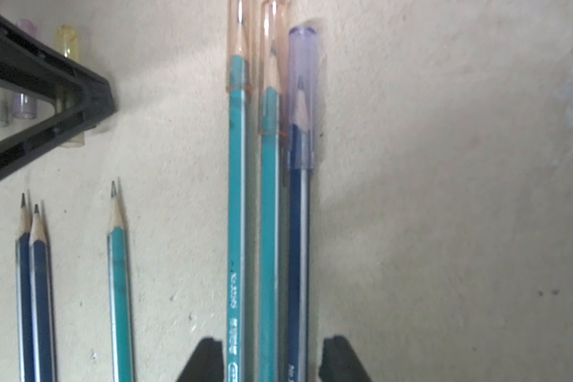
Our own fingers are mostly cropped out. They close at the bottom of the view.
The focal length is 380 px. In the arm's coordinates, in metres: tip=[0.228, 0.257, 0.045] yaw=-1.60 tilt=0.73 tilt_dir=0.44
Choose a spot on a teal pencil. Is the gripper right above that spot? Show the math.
Teal pencil: pixel (118, 237)
Where the gripper would land: (309, 334)
Error right in the picture: about -0.082 m
Error up in the picture: about 0.028 m
Picture right, in the arm's axes = (cos(yaw), sin(yaw)) = (cos(-1.60), sin(-1.60)) = (-0.029, -1.000)
Picture up, in the arm's axes = (-sin(yaw), cos(yaw)) = (1.000, -0.029)
Move = error right * picture right + error up * picture up = -0.082 * (-0.029, -1.000) + 0.028 * (1.000, -0.029) = (0.030, 0.081) m
Target = tip + move = (0.228, 0.257) + (0.030, 0.081) = (0.258, 0.338) m
Distance to move = sqrt(0.030^2 + 0.081^2) = 0.086 m
Lined up (within 0.02 m)? 0.086 >= 0.02, so no
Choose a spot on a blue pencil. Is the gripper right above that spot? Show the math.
Blue pencil: pixel (40, 244)
Where the gripper would land: (309, 334)
Error right in the picture: about -0.127 m
Error up in the picture: about 0.023 m
Picture right, in the arm's axes = (cos(yaw), sin(yaw)) = (cos(-1.60), sin(-1.60)) = (-0.029, -1.000)
Picture up, in the arm's axes = (-sin(yaw), cos(yaw)) = (1.000, -0.029)
Move = error right * picture right + error up * picture up = -0.127 * (-0.029, -1.000) + 0.023 * (1.000, -0.029) = (0.027, 0.126) m
Target = tip + move = (0.228, 0.257) + (0.027, 0.126) = (0.255, 0.383) m
Distance to move = sqrt(0.027^2 + 0.126^2) = 0.129 m
Lined up (within 0.02 m)? 0.129 >= 0.02, so no
